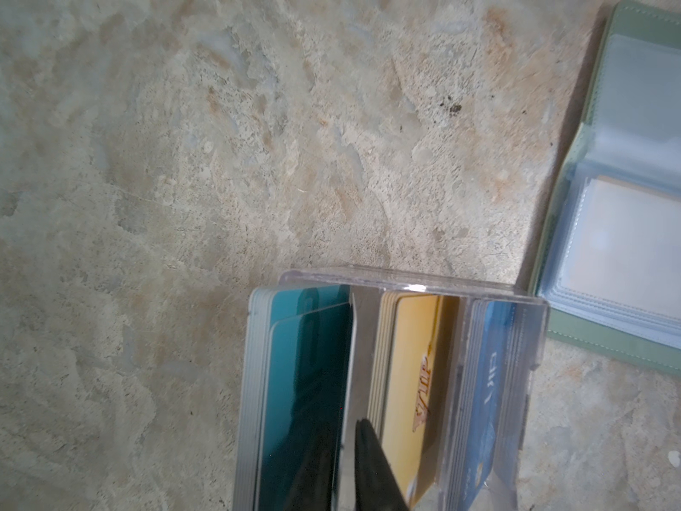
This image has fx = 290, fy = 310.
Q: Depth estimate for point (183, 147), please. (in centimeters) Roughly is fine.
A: 16 centimeters
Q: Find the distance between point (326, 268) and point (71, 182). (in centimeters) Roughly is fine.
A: 14 centimeters
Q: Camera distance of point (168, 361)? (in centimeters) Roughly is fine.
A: 16 centimeters
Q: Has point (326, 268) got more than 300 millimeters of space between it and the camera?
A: Nope
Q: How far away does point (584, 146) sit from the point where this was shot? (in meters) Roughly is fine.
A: 0.14 meters
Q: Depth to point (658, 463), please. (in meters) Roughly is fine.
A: 0.15 meters
